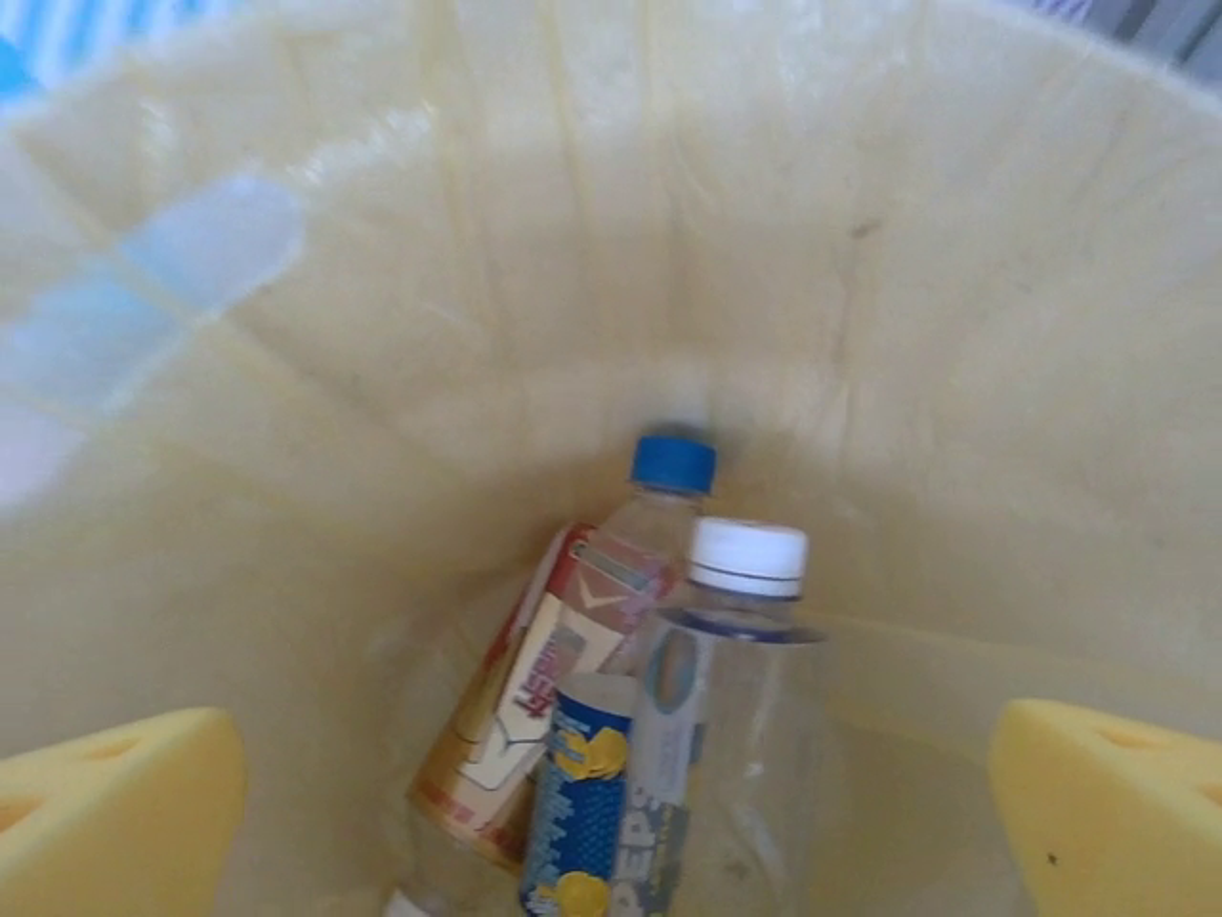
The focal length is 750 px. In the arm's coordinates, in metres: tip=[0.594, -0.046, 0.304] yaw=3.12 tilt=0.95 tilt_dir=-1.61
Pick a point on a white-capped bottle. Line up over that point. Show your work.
White-capped bottle: pixel (734, 707)
Going straight down, the gripper lands at: (603, 817)
Offset right in the image ≈ 0.035 m
Offset up in the image ≈ 0.024 m
Image right, in the arm's axes = (cos(yaw), sin(yaw)) = (cos(3.12), sin(3.12)) = (-1.000, 0.022)
Image up, in the arm's axes = (-sin(yaw), cos(yaw)) = (-0.022, -1.000)
Move = offset right × image right + offset up × image up = 0.035 × (-1.000, 0.022) + 0.024 × (-0.022, -1.000) = (-0.036, -0.023) m
Target = tip + move = (0.594, -0.046) + (-0.036, -0.023) = (0.558, -0.069) m
Length of the move = √((-0.036)² + (-0.023)²) = 0.043 m
Lined up to begin with (within 0.02 m)? 0.043 ≥ 0.02, so no
